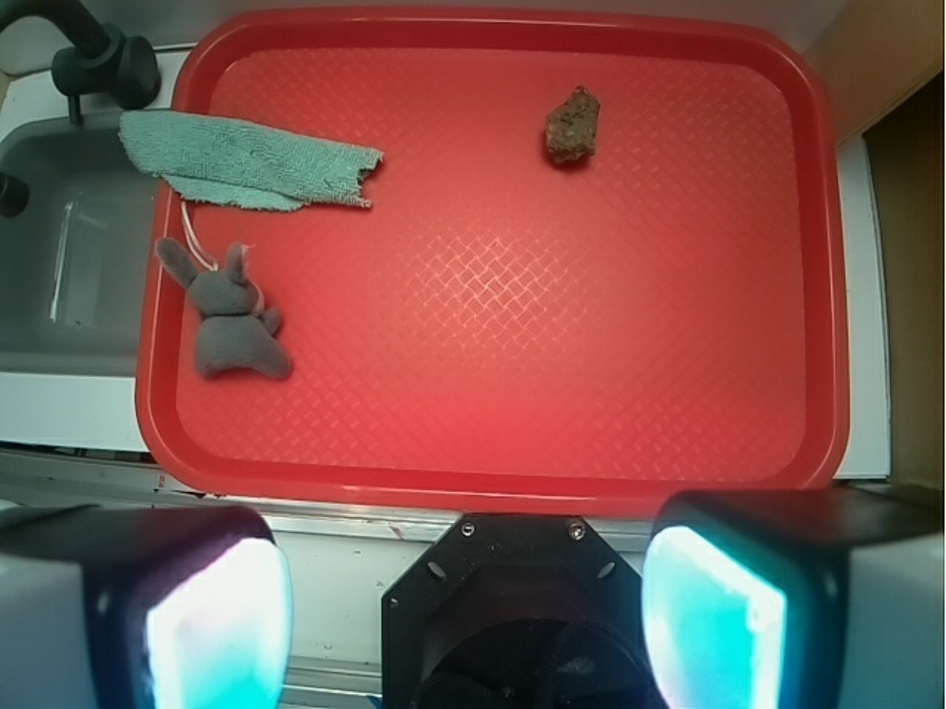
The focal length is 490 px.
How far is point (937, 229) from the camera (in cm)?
23.8
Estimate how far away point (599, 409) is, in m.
0.279
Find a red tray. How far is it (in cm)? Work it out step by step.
Position in the image: (488, 479)
Edges: (204, 248), (843, 277)
Size in pixels = √((843 - 204)² + (277 - 248)²) = 640 px
Physical size ≈ 38.1 cm
Depth = focal length · physical size / size in pixels = 490 · 38.1 / 640 = 29.2 cm
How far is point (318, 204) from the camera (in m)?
0.298
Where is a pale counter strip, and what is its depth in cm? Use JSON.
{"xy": [371, 523], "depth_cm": 28.2}
